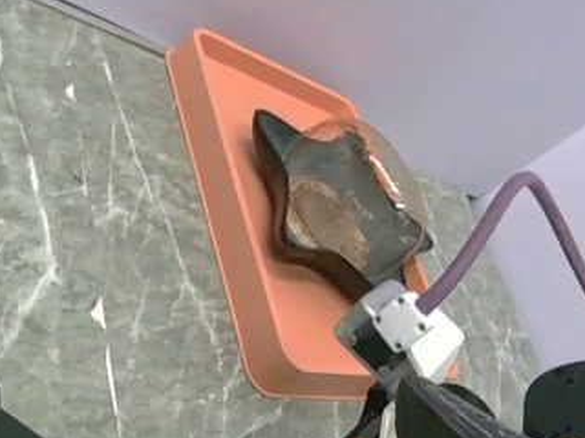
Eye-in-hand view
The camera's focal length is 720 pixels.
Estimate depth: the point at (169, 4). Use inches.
Around 26.0 in.
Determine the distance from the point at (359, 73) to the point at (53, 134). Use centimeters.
Around 37.4 cm.
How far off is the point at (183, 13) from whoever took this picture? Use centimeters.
Around 67.2 cm.
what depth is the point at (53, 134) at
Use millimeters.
Around 515 mm.
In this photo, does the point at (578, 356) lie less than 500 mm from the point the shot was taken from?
Nope.
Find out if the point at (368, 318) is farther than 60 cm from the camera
Nope.
